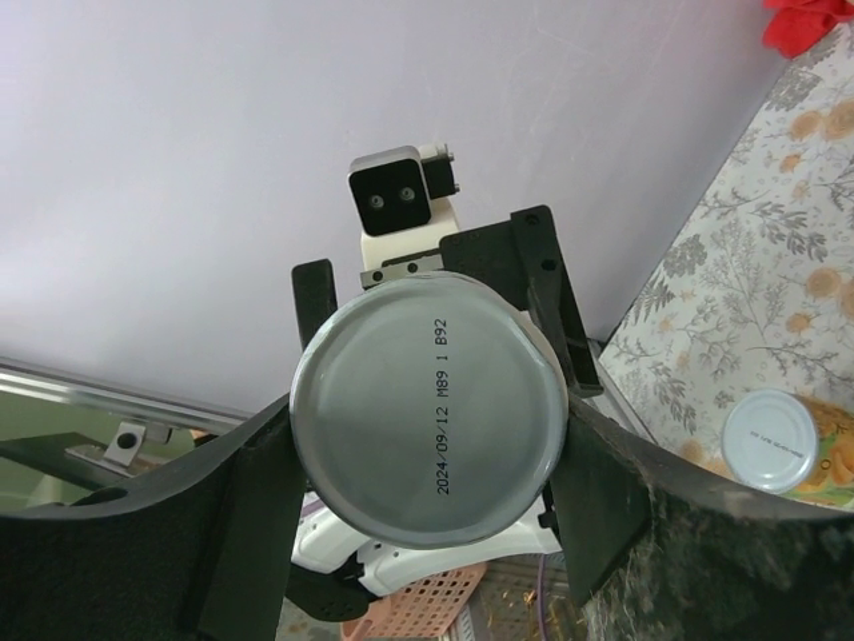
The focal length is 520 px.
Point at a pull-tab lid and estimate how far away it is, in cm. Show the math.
Pixel: (429, 393)
Endpoints: (323, 327), (533, 499)
Span in the image = sqrt((533 - 323)^2 + (499 - 327)^2) = 271 px
Actual span: about 6.2 cm
Depth = focal length * actual span / span in the image = 520 * 6.2 / 271 = 11.9 cm
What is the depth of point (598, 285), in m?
0.739
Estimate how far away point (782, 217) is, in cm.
51.1
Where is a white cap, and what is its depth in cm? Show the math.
Pixel: (769, 441)
Endpoints: (725, 425), (817, 455)
Span in the image = sqrt((817 - 725)^2 + (455 - 425)^2) = 97 px
Actual span: about 6.8 cm
Depth = focal length * actual span / span in the image = 520 * 6.8 / 97 = 36.5 cm
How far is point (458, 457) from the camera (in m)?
0.120
